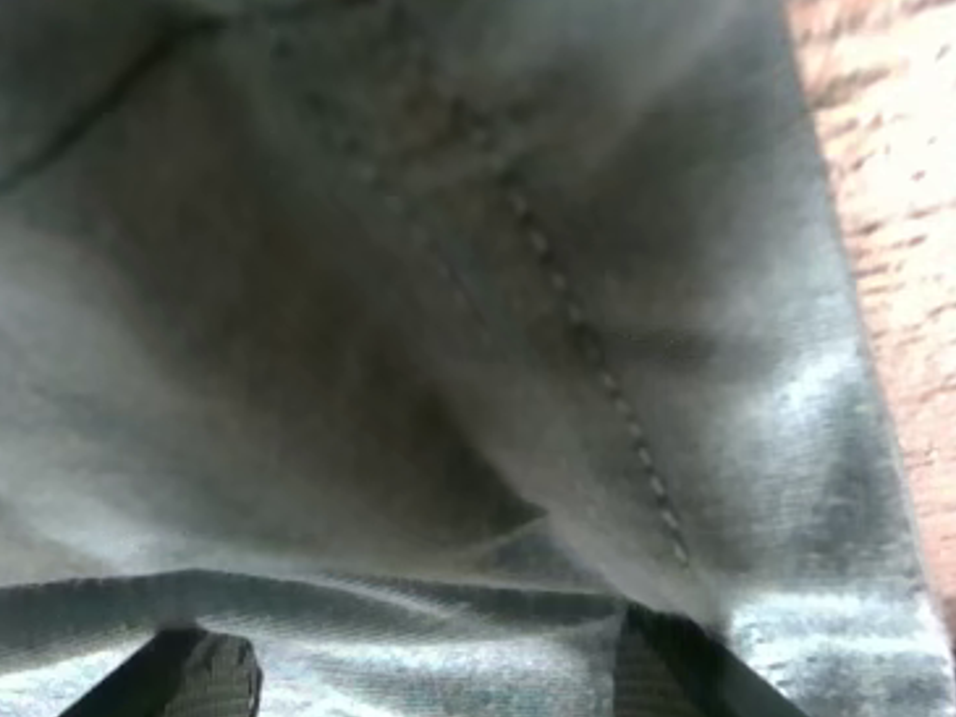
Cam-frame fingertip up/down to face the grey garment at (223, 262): up
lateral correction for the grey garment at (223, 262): left
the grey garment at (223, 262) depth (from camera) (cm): 5.9
